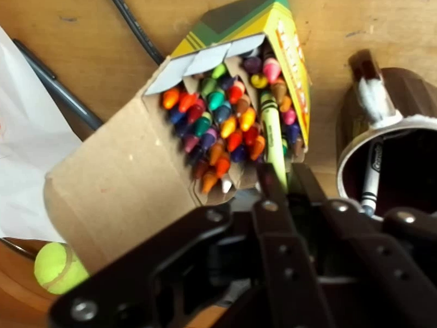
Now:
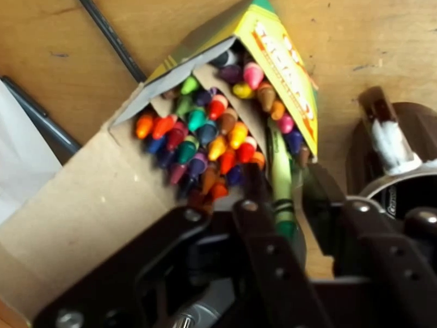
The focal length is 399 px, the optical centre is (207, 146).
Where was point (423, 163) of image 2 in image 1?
[404, 118]
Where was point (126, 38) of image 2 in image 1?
[132, 3]
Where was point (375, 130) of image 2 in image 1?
[361, 87]
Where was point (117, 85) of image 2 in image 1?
[122, 49]
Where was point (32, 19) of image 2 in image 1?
out of view
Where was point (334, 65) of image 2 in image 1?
[329, 31]
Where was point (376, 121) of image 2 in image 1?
[363, 79]
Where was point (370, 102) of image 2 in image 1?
[359, 63]
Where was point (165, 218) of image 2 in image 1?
on the gripper
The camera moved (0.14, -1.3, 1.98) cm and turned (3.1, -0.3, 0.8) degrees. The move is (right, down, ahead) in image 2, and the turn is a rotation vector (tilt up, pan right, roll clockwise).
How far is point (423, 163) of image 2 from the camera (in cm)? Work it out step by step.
Match in image 1: (404, 118)
Lens distortion: small
Without the rotation = (404, 118) rotated by (-3.1, 0.3, -0.8) degrees = (406, 137)
Disparity in y = 137 − 163 = -26 px
Pixels from centre = 137 − 146 = -9 px
Depth = (focal length × move down − pixels from centre × move ahead) / disparity = (399 × (-1.3) − (-9) × 1.98) / (-26) = (-518.7 − (-17.82)) / (-26) = -500.88 / (-26) = 19.3 cm
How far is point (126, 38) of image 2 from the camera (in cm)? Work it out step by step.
Match in image 1: (132, 3)
Lens distortion: small
Without the rotation = (132, 3) rotated by (-3.1, 0.3, -0.8) degrees = (134, 28)
Disparity in y = 28 − 38 = -10 px
Pixels from centre = 28 − 146 = -118 px
Depth = (focal length × move down − pixels from centre × move ahead) / disparity = (399 × (-1.3) − (-118) × 1.98) / (-10) = (-518.7 − (-233.64)) / (-10) = -285.06 / (-10) = 28.5 cm
